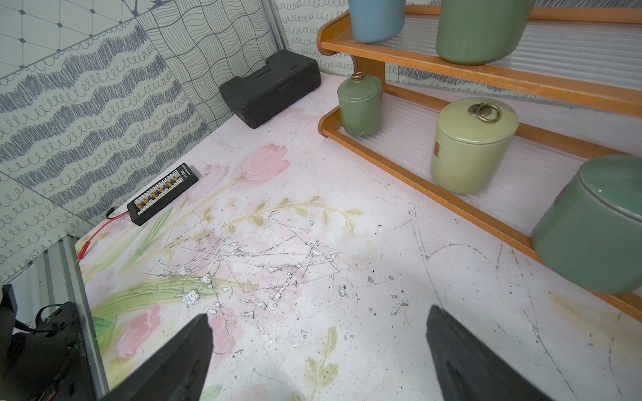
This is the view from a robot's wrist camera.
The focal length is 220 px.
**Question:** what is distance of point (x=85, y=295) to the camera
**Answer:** 38.5 cm

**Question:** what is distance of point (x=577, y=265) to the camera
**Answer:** 19.8 cm

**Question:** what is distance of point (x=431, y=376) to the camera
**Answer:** 21.6 cm

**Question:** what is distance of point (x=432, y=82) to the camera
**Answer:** 50.9 cm

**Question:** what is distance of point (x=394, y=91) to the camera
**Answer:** 47.4 cm

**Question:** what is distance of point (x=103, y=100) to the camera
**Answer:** 47.0 cm

